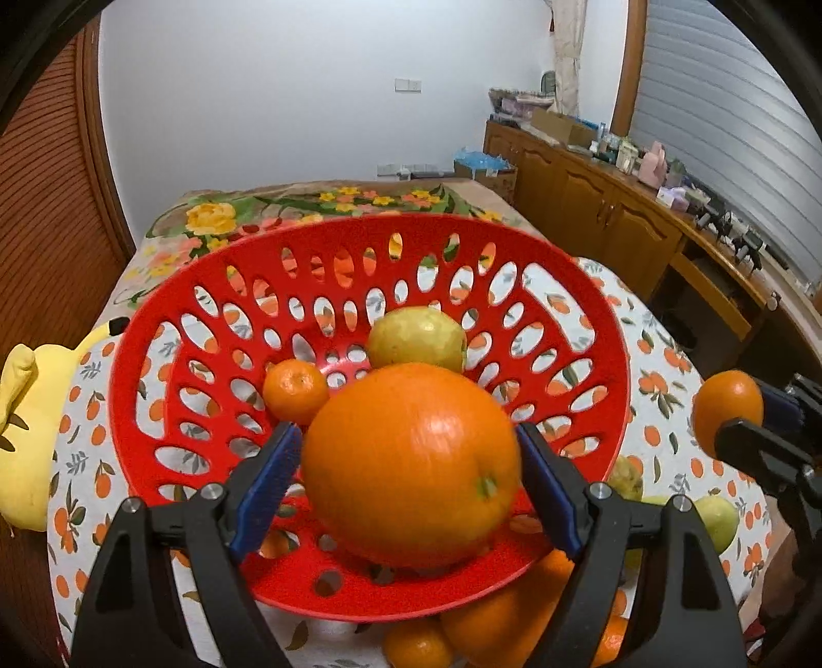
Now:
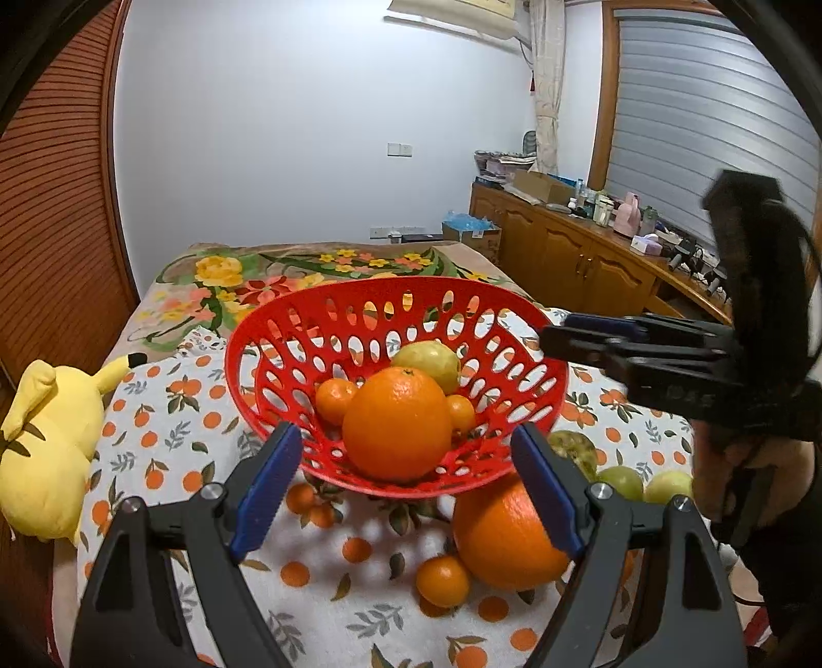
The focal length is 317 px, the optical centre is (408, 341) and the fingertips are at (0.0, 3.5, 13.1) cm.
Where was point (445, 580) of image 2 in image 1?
[421, 655]
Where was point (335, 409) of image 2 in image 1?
[284, 405]
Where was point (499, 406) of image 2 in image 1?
[517, 410]
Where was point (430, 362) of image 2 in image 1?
[422, 341]
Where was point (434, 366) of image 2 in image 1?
[428, 347]
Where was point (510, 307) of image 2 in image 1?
[538, 261]
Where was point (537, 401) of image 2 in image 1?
[573, 414]
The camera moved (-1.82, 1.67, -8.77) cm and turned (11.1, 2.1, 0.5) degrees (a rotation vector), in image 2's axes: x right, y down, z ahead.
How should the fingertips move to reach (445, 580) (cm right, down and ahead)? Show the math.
In image 1: (421, 655)
Lens distortion: too large to triangulate
Depth ≈ 14.7 cm
Right of the camera ≈ 2.2 cm
Down from the camera ≈ 14.2 cm
Offset = (right, down, depth) - fingertips = (2.2, 14.2, 14.7) - (0.0, 3.5, 13.1) = (2.2, 10.7, 1.6) cm
Would closing now pinch that exact spot? no
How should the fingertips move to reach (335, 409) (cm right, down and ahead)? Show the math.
In image 1: (284, 405)
Lens distortion: small
Without the rotation = (284, 405) rotated by (-11.1, -2.1, -0.5) degrees = (263, 475)
Parallax in x = 263 - 335 = -72 px
Pixels from centre = 263 - 408 = -145 px
Depth = (focal length · move right - pixels from centre · move ahead) / parallax = (317 · (-1.82) - (-145) · (-8.77)) / (-72) = (-576.94 - 1271.65) / (-72) = -1848.59 / (-72) = 25.7 cm
Right of the camera ≈ -6.1 cm
Down from the camera ≈ 5.7 cm
Offset = (right, down, depth) - fingertips = (-6.1, 5.7, 25.7) - (0.0, 3.5, 13.1) = (-6.1, 2.2, 12.6) cm
Would closing now pinch that exact spot? no
